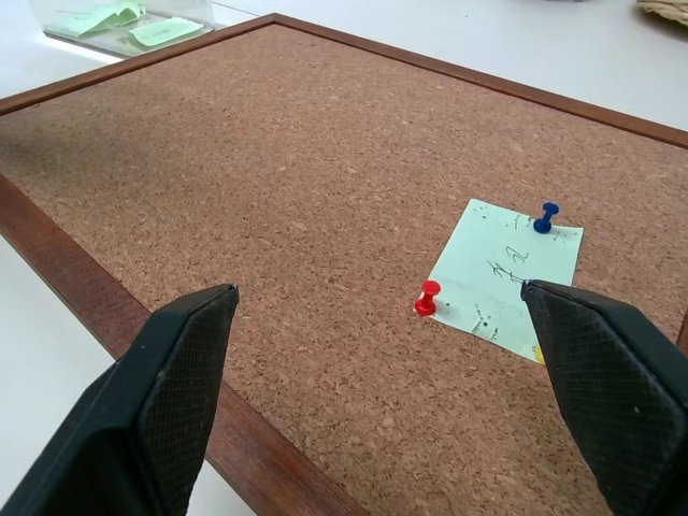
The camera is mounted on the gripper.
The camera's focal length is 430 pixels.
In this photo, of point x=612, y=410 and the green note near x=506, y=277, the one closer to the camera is point x=612, y=410.
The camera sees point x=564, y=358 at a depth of 85 millimeters.
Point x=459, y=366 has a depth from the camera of 139 millimeters.
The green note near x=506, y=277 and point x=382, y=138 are 114 millimeters apart.
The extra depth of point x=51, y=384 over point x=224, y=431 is 23 millimeters.
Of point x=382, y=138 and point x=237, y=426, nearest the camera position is point x=237, y=426.
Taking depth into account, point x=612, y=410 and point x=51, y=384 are 166 millimeters apart.
